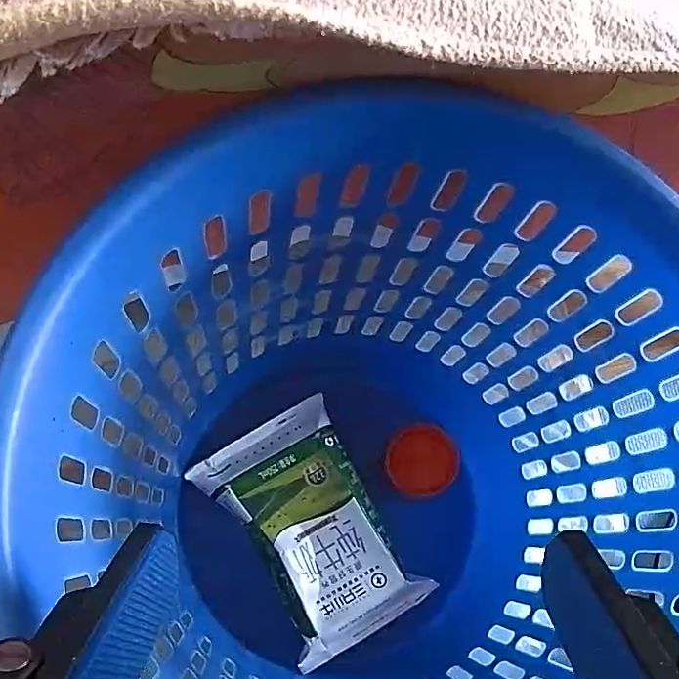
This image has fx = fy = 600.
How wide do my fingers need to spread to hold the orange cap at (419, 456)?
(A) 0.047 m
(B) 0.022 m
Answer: A
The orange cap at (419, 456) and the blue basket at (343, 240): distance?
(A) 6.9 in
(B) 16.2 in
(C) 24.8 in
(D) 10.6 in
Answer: A
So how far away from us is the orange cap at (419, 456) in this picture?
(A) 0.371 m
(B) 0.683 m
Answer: A
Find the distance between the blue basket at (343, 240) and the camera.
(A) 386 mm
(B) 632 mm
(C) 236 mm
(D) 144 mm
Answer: C
